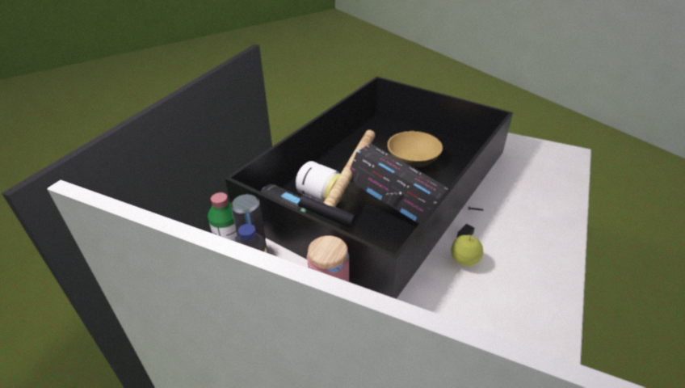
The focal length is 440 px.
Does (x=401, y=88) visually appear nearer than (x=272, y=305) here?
No

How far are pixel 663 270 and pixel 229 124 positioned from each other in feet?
6.174

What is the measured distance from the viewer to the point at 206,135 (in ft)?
4.403

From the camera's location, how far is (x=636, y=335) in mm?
1645

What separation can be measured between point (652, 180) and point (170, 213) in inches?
96.04

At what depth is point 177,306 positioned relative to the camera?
617mm

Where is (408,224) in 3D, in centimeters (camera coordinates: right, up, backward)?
(14.4, -6.6, -96.3)

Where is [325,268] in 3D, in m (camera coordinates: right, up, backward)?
(-0.029, -0.125, -0.741)

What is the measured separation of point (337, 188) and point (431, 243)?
0.222 metres

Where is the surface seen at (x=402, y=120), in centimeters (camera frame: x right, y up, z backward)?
(17.8, 21.9, -130.8)

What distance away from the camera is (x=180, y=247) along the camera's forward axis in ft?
1.692

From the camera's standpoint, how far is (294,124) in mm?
2902

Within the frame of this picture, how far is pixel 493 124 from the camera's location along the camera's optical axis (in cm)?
115.0

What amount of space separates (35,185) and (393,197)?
735 millimetres

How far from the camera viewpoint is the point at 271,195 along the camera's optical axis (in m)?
0.947

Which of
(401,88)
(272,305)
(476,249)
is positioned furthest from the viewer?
(401,88)

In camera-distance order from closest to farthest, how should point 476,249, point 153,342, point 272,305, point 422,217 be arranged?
1. point 272,305
2. point 153,342
3. point 476,249
4. point 422,217

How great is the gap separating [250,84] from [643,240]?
1.871 meters

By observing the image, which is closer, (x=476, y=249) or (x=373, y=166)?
(x=476, y=249)

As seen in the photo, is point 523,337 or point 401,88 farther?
point 401,88

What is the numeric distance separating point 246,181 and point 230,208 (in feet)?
0.382

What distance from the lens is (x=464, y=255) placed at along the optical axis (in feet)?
2.747

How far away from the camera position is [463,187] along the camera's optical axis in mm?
941
